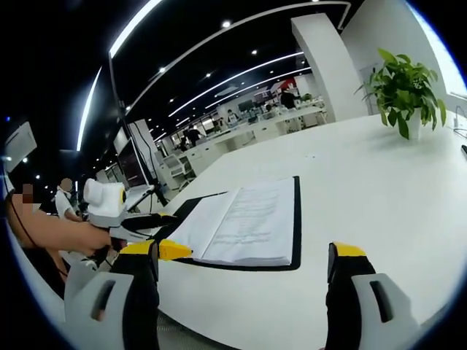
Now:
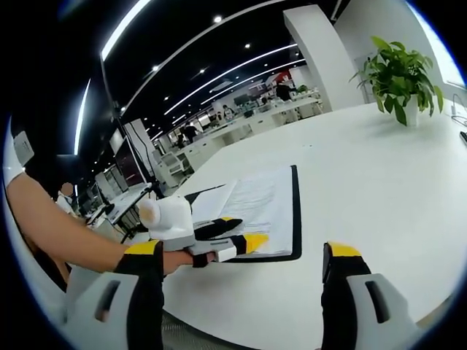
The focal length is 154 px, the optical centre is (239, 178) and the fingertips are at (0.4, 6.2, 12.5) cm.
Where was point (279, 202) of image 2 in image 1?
[280, 212]
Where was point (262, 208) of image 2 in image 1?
[263, 218]
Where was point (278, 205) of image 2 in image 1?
[279, 215]
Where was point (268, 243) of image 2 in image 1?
[268, 253]
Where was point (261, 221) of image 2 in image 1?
[262, 231]
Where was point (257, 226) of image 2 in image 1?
[258, 235]
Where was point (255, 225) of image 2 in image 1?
[256, 235]
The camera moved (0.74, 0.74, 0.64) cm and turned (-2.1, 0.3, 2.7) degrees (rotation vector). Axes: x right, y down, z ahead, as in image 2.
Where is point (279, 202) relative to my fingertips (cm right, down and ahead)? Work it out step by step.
In image 1: (280, 212)
Lens distortion: small
Without the rotation = (280, 212) rotated by (2.1, -0.3, -2.7) degrees = (280, 204)
Parallax in y = 204 − 202 = 2 px, too small to triangulate
Estimated depth ≈ 33.1 cm
Right of the camera ≈ 8.8 cm
Down from the camera ≈ 5.3 cm
From the fingertips = (right, down, depth) − fingertips = (8.8, 5.3, 33.1) − (0.4, 6.2, 12.5) = (8.4, -0.9, 20.6) cm
Between the fingers? no
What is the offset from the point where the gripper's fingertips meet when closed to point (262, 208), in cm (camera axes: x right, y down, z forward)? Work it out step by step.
In image 1: (263, 218)
Lens distortion: small
Without the rotation = (263, 218) rotated by (2.1, -0.3, -2.7) degrees = (264, 211)
Parallax in y = 211 − 208 = 3 px, too small to triangulate
Estimated depth ≈ 33.9 cm
Right of the camera = (x − centre x) × depth / focal length = (262 − 239) × 33.9 / 154 = 5.1 cm
Down from the camera = (y − centre y) × depth / focal length = (208 − 178) × 33.9 / 154 = 6.6 cm
From the fingertips = (right, down, depth) − fingertips = (5.1, 6.6, 33.9) − (0.4, 6.2, 12.5) = (4.7, 0.4, 21.4) cm
Between the fingers? no
